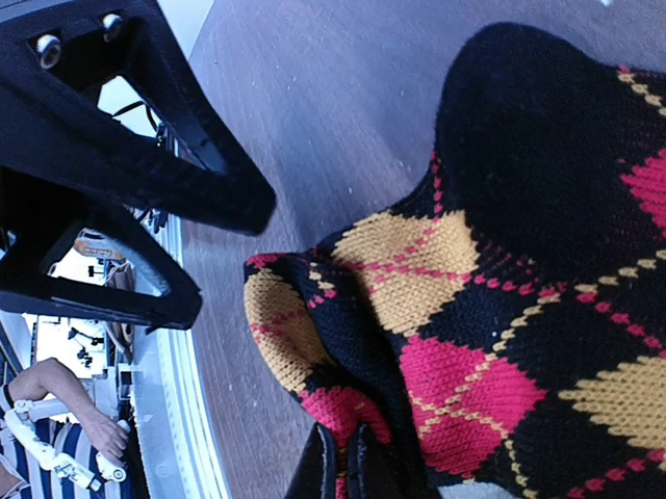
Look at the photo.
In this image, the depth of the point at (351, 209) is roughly 11.5 centimeters.
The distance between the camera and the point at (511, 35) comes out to 6.7 centimeters.
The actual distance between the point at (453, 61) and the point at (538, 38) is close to 2.6 centimeters.
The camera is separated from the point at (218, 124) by 8.1 centimeters.
